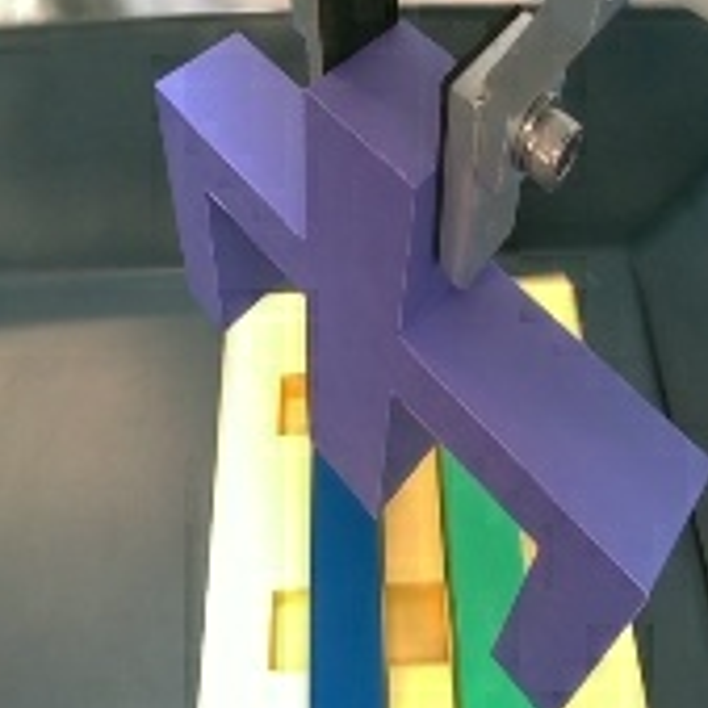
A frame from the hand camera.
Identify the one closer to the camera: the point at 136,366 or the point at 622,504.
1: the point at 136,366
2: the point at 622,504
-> 2
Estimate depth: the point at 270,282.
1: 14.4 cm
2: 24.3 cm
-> 2
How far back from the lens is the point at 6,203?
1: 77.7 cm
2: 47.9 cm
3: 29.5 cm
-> 2
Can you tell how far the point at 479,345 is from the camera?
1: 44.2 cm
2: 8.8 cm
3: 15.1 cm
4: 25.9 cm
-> 3
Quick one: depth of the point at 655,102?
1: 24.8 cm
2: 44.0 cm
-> 2
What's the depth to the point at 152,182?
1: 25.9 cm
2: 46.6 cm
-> 2
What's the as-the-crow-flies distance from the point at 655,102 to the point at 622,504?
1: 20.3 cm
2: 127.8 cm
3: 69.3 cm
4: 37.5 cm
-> 4
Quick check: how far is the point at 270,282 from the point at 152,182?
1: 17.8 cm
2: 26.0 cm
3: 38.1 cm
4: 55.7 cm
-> 2
